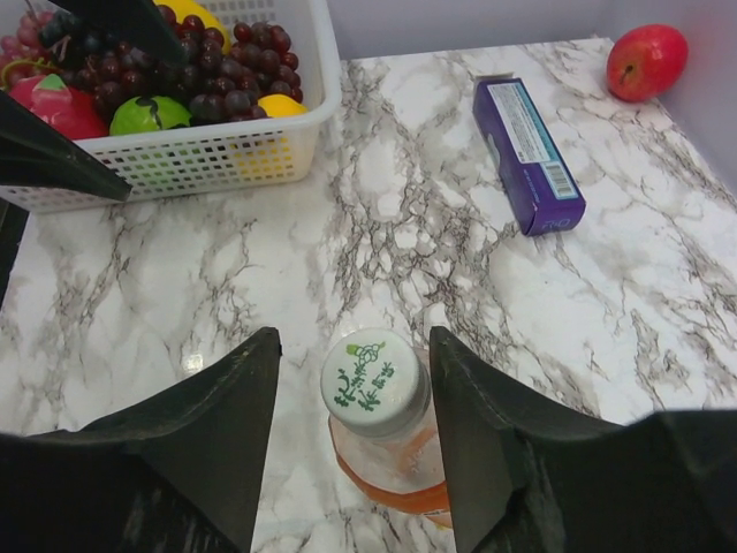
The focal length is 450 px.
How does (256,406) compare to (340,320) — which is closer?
(256,406)

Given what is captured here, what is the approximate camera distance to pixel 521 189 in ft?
1.387

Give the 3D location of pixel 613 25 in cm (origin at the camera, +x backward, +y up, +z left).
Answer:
(-60.6, 34.3, -32.8)

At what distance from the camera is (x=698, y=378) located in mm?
356

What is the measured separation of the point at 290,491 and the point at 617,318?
0.980 feet

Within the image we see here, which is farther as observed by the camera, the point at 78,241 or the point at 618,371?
the point at 78,241

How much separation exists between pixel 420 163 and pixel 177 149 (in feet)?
0.784

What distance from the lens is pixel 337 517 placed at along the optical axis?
30.2 centimetres

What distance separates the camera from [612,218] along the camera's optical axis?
1.452ft

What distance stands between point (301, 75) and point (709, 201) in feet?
1.468

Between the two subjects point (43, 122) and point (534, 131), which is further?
point (534, 131)

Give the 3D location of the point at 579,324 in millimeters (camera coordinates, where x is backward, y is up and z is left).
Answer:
(-381, -38, -176)

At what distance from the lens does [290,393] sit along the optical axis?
1.139 feet

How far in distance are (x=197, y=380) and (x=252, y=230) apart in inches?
13.61

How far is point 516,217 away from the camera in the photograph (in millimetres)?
437

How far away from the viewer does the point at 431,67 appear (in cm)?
57.0

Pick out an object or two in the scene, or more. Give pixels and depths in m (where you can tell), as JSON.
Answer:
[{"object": "red apple", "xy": [645, 62], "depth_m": 0.492}, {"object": "orange bottle", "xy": [390, 478]}, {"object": "white cap", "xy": [371, 380], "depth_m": 0.128}, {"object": "purple box", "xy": [527, 154], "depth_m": 0.431}, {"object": "grey-veined white marble table", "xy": [402, 232], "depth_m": 0.430}]

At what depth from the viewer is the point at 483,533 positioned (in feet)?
0.261
